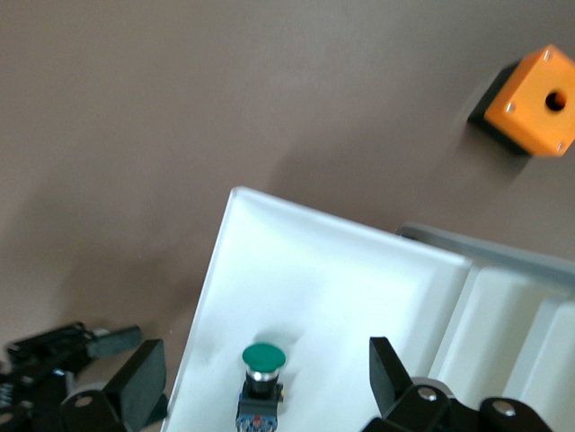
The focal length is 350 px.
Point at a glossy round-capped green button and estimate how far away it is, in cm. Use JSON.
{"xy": [264, 357], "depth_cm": 30.5}
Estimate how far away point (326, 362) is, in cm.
34.1
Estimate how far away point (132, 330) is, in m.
0.385
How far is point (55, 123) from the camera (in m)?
0.371
